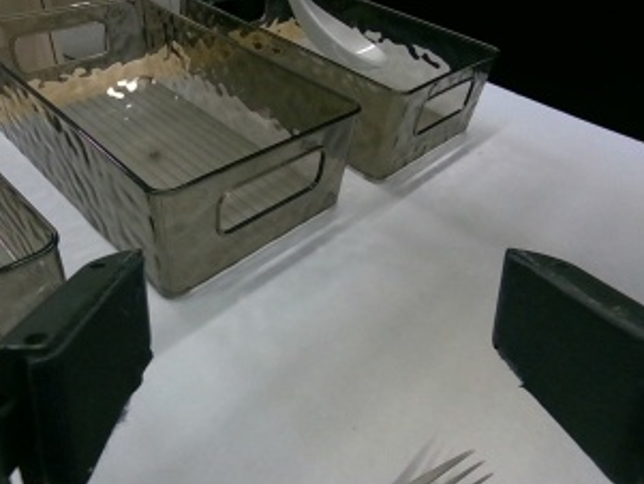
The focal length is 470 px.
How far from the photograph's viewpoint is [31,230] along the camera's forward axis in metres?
0.195

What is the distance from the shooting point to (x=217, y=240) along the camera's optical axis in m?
0.254

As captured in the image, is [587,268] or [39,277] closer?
[39,277]

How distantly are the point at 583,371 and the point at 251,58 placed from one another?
322mm

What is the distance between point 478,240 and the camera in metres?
0.338

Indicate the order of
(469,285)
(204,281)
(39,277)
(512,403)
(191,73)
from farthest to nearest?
(191,73) → (469,285) → (204,281) → (512,403) → (39,277)

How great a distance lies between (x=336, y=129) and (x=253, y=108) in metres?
0.111

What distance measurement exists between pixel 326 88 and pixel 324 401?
19.7 cm

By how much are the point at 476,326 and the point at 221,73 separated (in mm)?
272

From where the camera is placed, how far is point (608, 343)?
0.235 feet

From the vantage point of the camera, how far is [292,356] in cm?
24.3

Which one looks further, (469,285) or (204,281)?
(469,285)

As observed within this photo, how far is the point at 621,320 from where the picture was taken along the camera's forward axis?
0.231ft

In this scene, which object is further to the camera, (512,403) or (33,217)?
(512,403)

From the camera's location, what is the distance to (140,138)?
14.48 inches

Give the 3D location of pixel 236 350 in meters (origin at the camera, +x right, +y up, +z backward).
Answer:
(-0.045, -0.057, -0.241)

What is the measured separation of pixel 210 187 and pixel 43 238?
78 mm

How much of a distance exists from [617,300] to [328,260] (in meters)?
0.229

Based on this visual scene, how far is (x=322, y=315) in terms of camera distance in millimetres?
266

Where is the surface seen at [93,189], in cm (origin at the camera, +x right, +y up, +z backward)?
(-13.3, 3.0, -26.0)

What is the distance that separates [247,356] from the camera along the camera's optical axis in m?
0.239

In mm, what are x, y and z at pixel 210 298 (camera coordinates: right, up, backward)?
(-64, -32, -262)

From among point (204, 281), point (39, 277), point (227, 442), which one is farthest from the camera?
point (204, 281)
